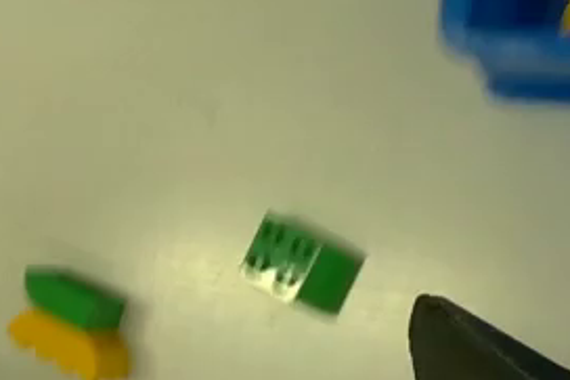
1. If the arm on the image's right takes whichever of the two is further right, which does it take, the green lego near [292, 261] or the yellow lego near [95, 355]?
the green lego
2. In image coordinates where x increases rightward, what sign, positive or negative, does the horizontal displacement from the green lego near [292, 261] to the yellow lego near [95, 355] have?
negative
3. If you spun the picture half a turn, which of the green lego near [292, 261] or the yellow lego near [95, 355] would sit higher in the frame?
the yellow lego
